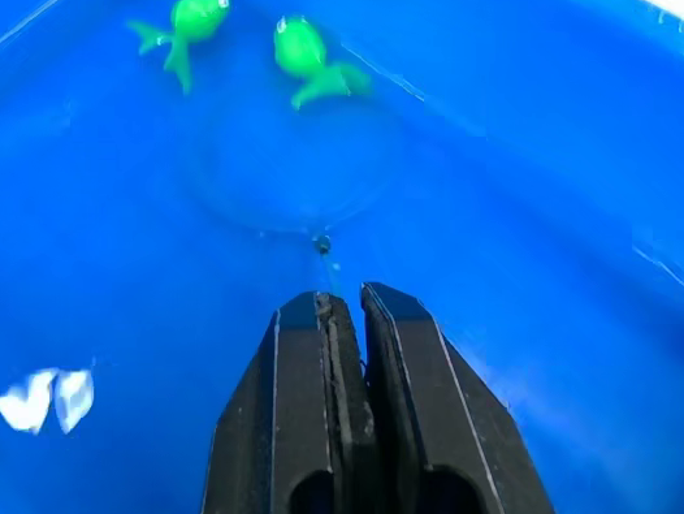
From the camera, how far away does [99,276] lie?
150 millimetres

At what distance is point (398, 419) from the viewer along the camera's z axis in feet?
0.210

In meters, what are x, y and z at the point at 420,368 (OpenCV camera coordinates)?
(0.010, 0.015, 0.068)

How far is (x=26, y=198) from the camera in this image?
0.161 metres

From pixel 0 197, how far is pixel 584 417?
0.611ft

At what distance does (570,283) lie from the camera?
0.466 feet

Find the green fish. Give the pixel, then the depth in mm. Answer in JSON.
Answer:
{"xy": [310, 56], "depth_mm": 163}

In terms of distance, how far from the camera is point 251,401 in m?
0.065

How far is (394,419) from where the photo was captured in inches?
2.57

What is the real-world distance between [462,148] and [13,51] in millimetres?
157

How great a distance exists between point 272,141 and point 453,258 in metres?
0.068

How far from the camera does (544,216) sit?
0.148 m

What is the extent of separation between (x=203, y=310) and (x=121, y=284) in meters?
0.029

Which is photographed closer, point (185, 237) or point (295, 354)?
point (295, 354)

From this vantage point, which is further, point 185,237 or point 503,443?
point 185,237

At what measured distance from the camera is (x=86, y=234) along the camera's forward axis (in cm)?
15.6

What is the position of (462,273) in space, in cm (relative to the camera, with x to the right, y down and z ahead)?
(3.3, 0.5, 14.2)

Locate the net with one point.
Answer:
[282,171]
